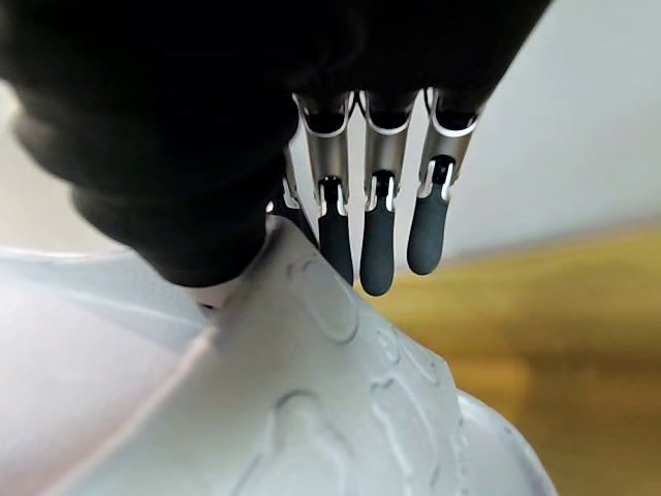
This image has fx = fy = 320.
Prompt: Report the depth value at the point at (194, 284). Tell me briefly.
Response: Looks like 8.3 cm.

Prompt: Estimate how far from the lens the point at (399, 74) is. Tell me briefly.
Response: Depth: 6.2 cm.

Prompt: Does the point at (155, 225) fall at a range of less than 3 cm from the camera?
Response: no

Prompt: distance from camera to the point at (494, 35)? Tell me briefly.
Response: Roughly 5.5 cm.

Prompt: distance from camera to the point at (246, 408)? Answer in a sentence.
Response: It's 6.4 cm away.

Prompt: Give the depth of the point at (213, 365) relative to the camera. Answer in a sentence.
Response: Its depth is about 6.7 cm.

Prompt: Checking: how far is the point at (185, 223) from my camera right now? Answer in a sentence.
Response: The point at (185, 223) sits about 6.3 cm away.

